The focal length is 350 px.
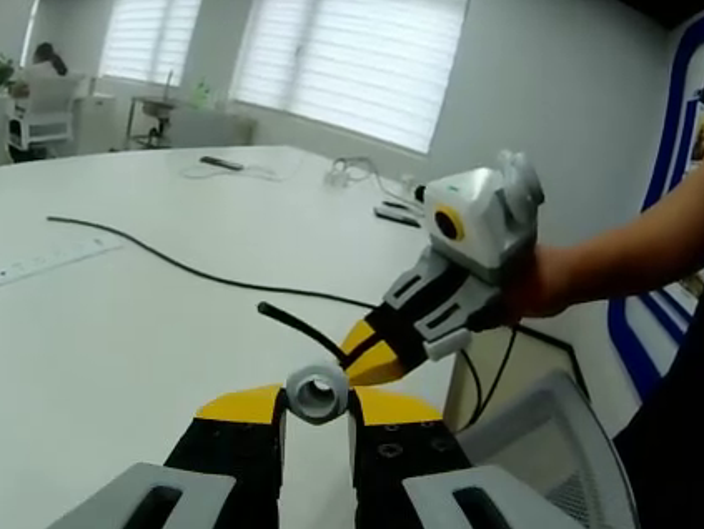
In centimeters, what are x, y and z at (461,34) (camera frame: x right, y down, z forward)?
(79.2, -152.4, 193.0)

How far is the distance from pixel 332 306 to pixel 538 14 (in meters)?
2.434

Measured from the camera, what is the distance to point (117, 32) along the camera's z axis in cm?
303.7

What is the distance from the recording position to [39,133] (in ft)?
5.942

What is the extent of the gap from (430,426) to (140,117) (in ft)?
12.408

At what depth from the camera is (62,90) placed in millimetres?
1857

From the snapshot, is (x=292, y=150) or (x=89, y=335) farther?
(x=292, y=150)

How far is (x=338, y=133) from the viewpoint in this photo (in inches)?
97.48

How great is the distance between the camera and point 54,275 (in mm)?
385

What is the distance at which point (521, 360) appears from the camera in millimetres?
2123

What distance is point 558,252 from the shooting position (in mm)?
253

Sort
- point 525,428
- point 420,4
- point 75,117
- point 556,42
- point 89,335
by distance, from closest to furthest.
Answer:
point 525,428
point 89,335
point 556,42
point 420,4
point 75,117

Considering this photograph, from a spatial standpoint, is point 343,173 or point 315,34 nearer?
point 343,173

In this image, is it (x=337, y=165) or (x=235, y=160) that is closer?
(x=235, y=160)

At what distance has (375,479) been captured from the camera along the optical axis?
6.7 centimetres

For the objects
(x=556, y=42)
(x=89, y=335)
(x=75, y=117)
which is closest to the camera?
(x=89, y=335)

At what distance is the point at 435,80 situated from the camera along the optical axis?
2163 mm

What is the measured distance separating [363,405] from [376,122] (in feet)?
8.322

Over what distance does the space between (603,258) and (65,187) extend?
1.012 m

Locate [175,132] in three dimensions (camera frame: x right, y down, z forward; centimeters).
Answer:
(-85.9, -64.0, 147.9)

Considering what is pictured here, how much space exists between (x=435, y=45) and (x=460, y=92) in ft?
1.333

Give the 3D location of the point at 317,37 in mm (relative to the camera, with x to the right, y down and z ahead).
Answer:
(-240, -1781, 2347)

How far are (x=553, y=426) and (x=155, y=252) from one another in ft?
2.058
